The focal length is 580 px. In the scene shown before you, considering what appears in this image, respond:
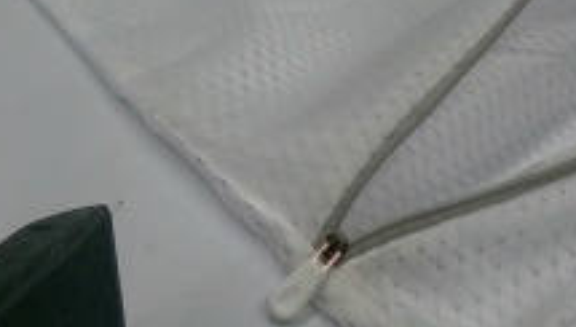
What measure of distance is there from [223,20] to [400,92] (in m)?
0.087

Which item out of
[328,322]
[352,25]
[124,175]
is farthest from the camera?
[352,25]

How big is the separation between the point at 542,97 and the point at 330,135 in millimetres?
87

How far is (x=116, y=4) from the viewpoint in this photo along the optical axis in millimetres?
267

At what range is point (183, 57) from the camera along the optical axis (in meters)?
0.239

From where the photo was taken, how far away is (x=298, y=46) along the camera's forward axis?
0.802 ft

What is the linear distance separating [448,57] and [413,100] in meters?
0.032

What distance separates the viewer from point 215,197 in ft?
0.620

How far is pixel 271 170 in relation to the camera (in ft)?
0.634

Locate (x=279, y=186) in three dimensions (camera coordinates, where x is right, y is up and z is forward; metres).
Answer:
(-0.002, -0.008, 0.189)

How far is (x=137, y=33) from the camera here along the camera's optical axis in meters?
0.251

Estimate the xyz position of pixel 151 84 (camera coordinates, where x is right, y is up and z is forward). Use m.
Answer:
(-0.051, 0.030, 0.228)

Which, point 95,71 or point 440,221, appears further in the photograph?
point 95,71

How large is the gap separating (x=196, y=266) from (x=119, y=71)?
0.324ft

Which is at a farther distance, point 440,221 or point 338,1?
point 338,1

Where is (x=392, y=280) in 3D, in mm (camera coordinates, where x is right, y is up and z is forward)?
(31, -34, 167)

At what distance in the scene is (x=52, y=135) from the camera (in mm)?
211

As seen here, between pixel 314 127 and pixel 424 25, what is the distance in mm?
87

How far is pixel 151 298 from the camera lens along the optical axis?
0.542ft

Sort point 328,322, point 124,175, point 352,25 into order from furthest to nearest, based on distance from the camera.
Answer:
point 352,25
point 124,175
point 328,322

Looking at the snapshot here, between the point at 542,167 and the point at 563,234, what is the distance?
27 mm

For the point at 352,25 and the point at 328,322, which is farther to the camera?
the point at 352,25

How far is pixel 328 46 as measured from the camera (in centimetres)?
24.5
